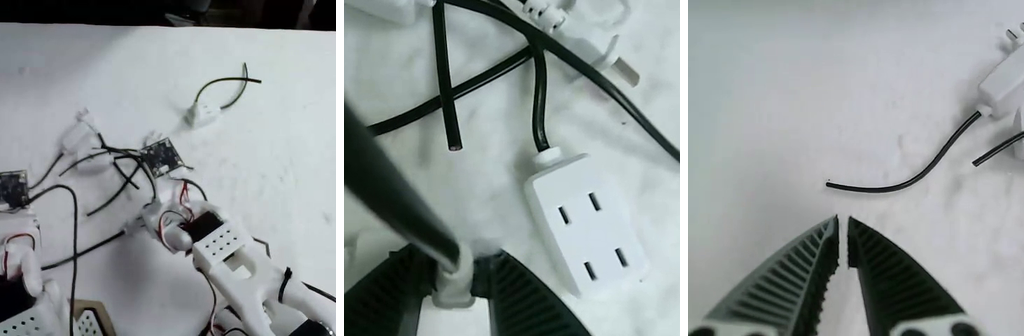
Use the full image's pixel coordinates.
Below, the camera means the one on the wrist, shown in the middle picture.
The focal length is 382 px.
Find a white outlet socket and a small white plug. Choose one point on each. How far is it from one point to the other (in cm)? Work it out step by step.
White outlet socket: pixel (585, 223), depth ≈ 13.8 cm
Small white plug: pixel (452, 286), depth ≈ 12.2 cm
Offset across the image ≈ 5.1 cm
Depth offset = 13.8 − 12.2 = 1.6 cm
Total distance = √(offset across the image² + depth offset²) = √(5.1² + 1.6²) = 5.3 cm
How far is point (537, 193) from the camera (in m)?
0.14
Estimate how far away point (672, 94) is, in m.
0.15
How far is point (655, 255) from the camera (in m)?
0.15
